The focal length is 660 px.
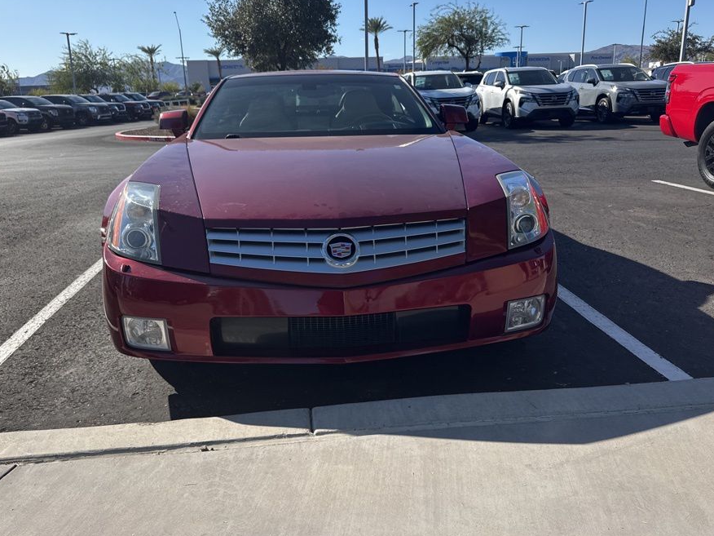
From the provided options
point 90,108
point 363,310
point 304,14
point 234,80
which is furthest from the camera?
point 90,108

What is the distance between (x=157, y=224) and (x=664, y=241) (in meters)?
4.45

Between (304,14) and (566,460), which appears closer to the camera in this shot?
(566,460)

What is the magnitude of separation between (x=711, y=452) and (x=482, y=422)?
84 centimetres

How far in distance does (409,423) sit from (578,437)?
0.66 meters

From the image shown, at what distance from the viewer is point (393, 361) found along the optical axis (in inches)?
132

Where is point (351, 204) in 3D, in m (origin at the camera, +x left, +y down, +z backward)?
(0.02, -0.26, -2.73)

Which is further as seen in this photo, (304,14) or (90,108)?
(90,108)

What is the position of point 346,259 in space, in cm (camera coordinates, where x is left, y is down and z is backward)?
(4, -4, -265)

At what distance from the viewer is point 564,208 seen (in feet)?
23.2

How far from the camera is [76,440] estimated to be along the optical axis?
2606 mm

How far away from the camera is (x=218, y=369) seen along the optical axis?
10.9 feet

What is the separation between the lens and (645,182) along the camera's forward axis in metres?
8.68

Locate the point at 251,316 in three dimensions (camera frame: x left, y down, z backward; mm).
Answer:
(426, 194, -2639)

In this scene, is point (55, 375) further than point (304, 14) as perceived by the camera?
No

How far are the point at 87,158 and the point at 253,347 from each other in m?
13.0

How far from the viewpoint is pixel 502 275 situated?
279cm

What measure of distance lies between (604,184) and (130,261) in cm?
727

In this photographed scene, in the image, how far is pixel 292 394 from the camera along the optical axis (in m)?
3.05

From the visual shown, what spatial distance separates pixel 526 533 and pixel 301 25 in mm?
23511

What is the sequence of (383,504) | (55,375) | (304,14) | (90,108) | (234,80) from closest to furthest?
(383,504) → (55,375) → (234,80) → (304,14) → (90,108)

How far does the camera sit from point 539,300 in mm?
2932

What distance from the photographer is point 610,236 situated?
19.0 ft
